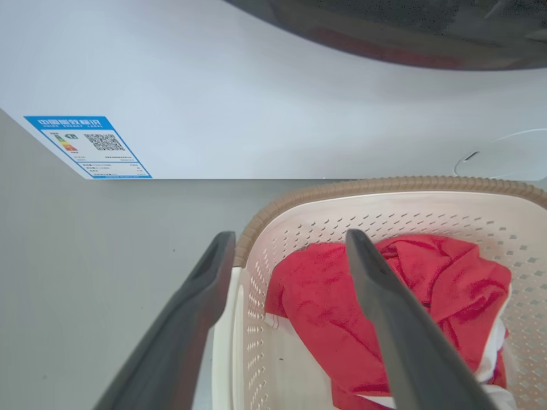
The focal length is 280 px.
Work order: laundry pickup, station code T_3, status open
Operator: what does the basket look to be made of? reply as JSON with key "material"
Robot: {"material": "plastic"}
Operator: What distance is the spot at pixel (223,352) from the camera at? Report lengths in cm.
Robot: 18.2
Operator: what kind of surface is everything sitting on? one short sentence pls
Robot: Everything is on a plain grey floor.
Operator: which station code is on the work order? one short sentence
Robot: The station code is T_3.
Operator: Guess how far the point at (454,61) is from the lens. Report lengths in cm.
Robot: 13.4
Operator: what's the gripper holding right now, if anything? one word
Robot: Nothing
